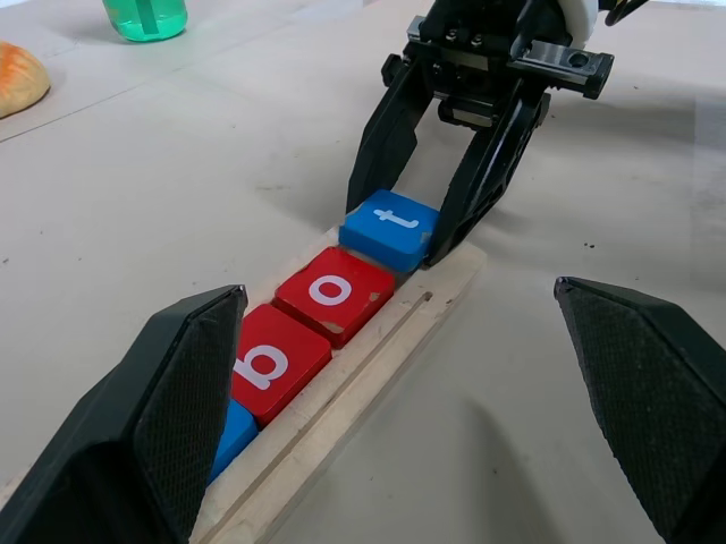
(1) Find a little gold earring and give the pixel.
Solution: I don't see a little gold earring.
(2) Which sits closer to the camera, pixel (504, 396) or pixel (271, 207), in this frame?
Solution: Pixel (504, 396).
(3) which is nearer, pixel (432, 91) or pixel (259, 345)
Solution: Pixel (259, 345).
(4) Where in the image do you see the long pale wooden tray, and how far from the camera (in millimeters)?
Solution: (374, 367), 141 mm
